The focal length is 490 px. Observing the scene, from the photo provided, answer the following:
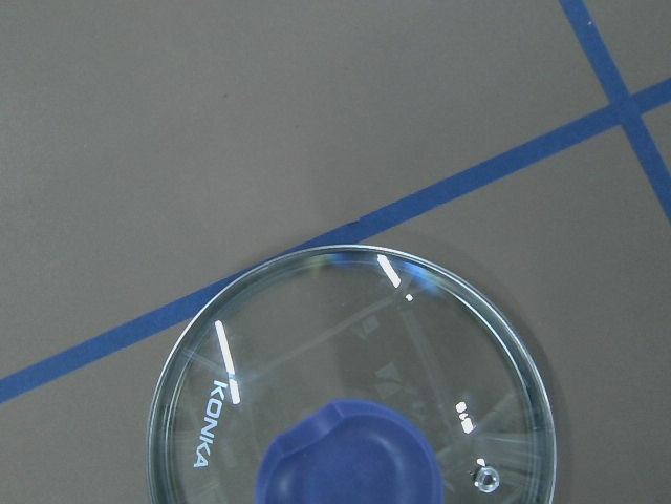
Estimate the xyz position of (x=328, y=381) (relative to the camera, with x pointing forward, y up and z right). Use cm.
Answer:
(21.8, -5.7, -0.3)

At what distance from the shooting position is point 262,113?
0.225 metres

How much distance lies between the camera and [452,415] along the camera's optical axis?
21.6cm

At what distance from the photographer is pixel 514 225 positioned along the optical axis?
220 millimetres

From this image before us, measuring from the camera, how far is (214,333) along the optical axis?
0.721 ft

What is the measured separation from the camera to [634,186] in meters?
0.219

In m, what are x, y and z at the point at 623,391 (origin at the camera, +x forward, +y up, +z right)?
(0.215, -0.061, 0.127)

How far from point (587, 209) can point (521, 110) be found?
2.11 inches

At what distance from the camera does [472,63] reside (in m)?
0.224

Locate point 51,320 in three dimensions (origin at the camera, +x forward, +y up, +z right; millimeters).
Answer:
(223, -31, -130)

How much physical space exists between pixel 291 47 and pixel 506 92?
0.332 feet

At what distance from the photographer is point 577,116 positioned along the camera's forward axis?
0.221m

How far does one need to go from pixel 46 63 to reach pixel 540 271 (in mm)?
249

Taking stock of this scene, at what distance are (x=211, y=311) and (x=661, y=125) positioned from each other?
0.221m

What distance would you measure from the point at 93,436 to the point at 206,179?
127 millimetres

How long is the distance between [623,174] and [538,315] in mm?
75

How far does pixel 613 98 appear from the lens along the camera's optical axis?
0.727 feet

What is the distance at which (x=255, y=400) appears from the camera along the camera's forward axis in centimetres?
21.8
